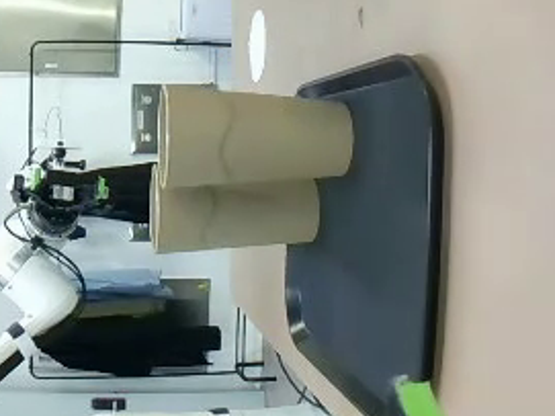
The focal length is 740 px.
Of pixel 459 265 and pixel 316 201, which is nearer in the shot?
pixel 459 265

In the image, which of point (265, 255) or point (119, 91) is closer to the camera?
point (265, 255)

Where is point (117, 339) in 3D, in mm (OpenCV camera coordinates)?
(-889, 743, 4074)

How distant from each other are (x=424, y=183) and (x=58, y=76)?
3.899 metres

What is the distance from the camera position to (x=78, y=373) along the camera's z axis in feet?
13.561

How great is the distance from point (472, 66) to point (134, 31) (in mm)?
3965

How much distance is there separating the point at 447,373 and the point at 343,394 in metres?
0.176

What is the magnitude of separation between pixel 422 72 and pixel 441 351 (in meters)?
0.177

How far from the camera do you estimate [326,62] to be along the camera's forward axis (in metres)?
0.692

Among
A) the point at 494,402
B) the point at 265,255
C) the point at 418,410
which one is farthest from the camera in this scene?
the point at 265,255

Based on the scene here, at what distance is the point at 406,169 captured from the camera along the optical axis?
1.654 ft

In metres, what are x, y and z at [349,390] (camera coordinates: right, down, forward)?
(0.061, 0.150, 0.603)

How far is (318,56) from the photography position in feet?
2.363

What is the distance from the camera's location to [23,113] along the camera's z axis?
4.021m

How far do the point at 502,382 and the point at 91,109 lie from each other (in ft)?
13.023

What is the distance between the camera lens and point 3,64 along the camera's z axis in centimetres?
397.3

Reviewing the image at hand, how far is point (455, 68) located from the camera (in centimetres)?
44.1

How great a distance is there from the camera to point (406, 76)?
0.496 m

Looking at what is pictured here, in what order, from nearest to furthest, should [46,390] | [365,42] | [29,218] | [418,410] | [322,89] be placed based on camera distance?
[418,410]
[365,42]
[322,89]
[29,218]
[46,390]

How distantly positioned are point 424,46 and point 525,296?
192 millimetres

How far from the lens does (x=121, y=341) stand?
408.1cm

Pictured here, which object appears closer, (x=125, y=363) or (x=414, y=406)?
(x=414, y=406)

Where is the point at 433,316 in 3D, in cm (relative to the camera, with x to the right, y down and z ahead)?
(10.0, 6.8, 46.4)
